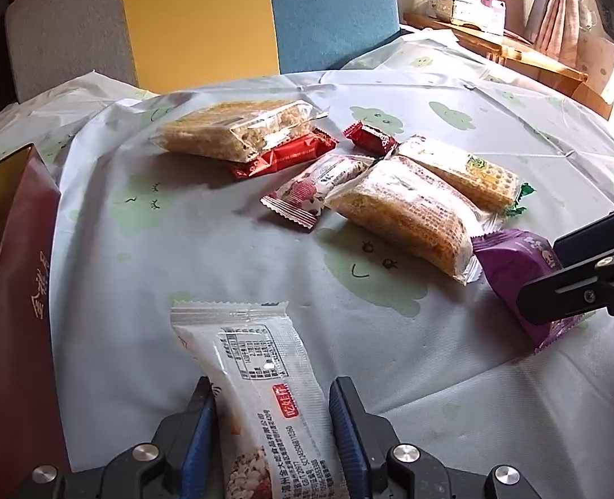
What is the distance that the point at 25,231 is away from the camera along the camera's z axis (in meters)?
0.129

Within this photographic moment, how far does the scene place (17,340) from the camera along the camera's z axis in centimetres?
9.3

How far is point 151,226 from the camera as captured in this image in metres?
0.188

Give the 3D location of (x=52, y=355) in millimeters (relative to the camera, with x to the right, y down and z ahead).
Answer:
(-116, 45, 122)

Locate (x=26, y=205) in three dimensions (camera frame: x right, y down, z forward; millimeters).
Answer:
(-147, -29, 140)

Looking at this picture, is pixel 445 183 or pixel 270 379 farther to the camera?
pixel 445 183

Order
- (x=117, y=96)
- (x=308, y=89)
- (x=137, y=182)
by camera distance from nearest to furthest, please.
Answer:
1. (x=137, y=182)
2. (x=308, y=89)
3. (x=117, y=96)

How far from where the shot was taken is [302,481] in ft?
0.260

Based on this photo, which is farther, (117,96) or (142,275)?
(117,96)

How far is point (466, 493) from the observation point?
6.0cm

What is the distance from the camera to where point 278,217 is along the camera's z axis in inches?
7.65

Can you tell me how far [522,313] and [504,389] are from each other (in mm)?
34

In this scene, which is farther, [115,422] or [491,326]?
[491,326]

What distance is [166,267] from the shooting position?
16.4 cm

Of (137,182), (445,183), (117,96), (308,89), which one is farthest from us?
(117,96)

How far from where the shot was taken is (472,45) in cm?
80.3

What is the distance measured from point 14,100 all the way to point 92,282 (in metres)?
1.016

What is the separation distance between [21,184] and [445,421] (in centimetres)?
23.3

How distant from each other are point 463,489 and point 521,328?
0.346ft

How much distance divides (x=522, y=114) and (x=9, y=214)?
0.517 metres

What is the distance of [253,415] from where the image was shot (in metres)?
0.090

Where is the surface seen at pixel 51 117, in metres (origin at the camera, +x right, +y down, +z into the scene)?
(-0.368, -0.215, 0.386)

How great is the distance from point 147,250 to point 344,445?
5.59 inches
